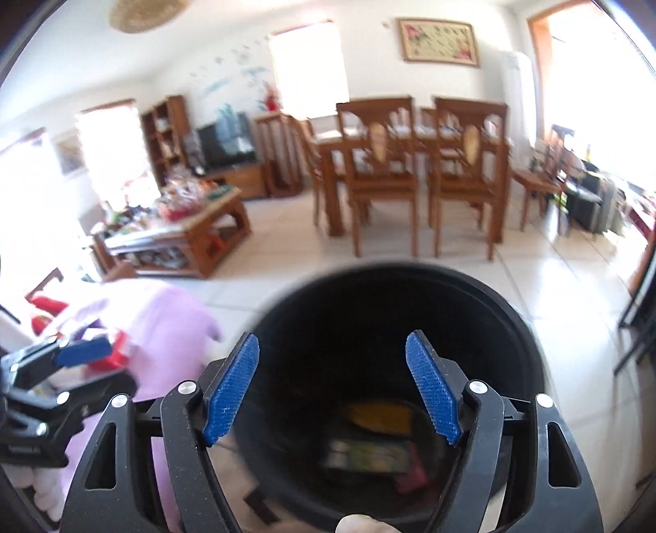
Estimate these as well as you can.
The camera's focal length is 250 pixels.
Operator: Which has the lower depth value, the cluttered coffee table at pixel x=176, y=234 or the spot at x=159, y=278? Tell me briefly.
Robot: The cluttered coffee table at pixel x=176, y=234.
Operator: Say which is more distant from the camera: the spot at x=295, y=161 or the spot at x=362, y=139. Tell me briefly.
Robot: Looks like the spot at x=295, y=161.
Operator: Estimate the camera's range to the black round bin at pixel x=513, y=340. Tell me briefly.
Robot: 18 cm or so.
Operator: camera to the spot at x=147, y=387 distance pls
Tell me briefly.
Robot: Roughly 18 cm from the viewpoint.
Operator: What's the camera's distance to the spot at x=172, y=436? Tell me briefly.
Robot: It's roughly 5 cm from the lens.
